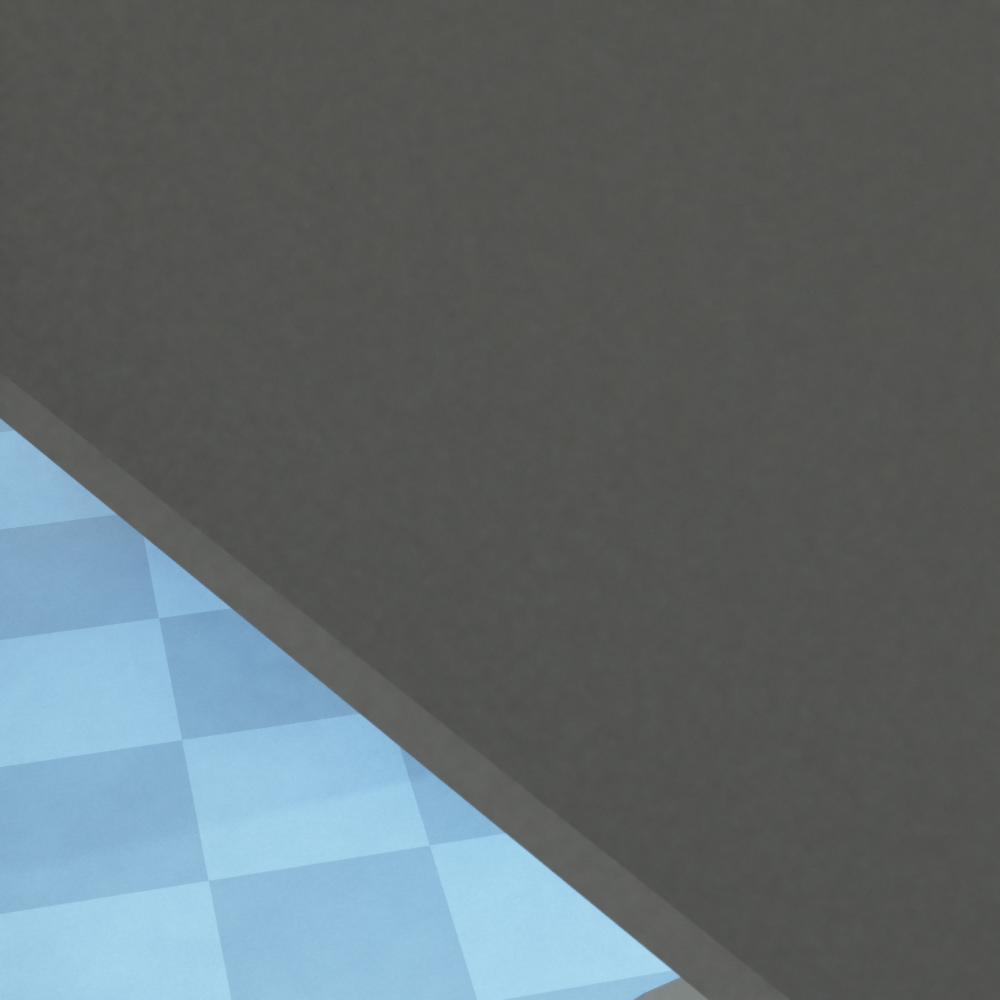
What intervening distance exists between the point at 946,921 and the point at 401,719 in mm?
101

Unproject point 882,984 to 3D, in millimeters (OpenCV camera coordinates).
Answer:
(42, 53, 257)

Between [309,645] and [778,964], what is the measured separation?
95mm

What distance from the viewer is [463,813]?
0.479 m

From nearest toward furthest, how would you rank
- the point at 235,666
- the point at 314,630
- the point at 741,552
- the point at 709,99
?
1. the point at 709,99
2. the point at 741,552
3. the point at 314,630
4. the point at 235,666

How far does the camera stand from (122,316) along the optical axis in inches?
13.62

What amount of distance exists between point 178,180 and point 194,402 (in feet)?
0.116

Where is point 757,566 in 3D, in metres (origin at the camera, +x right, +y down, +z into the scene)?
(0.027, 0.007, 0.247)

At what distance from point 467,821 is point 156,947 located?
0.068 meters

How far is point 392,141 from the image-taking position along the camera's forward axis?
0.895 feet

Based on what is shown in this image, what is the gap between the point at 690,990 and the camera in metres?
0.424

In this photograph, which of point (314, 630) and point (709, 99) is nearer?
point (709, 99)

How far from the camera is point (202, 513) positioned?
1.144 feet

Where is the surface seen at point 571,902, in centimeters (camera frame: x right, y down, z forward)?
(1.4, 7.8, 45.7)

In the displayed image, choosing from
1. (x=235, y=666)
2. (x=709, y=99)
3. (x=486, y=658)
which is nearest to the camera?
(x=709, y=99)

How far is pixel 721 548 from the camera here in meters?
0.251

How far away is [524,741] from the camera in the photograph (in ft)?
0.979

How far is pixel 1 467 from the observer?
0.586m

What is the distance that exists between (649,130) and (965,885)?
0.271 feet

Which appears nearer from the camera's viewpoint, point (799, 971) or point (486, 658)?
point (799, 971)

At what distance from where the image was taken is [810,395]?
0.757 feet

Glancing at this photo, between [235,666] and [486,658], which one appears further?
[235,666]

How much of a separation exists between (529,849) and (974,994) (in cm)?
7.9
